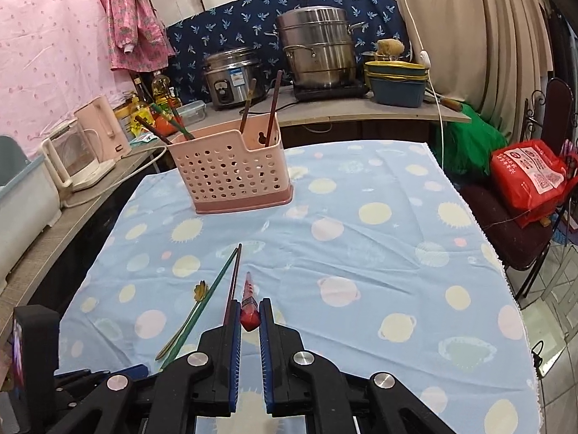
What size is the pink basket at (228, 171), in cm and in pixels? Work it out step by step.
Actual size ≈ 16.0 cm
Edge pixels: (220, 123), (240, 211)
Apparent size = √((240 - 220)² + (211 - 123)²) = 90 px
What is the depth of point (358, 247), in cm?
32.0
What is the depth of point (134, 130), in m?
0.962
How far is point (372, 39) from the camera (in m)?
0.797
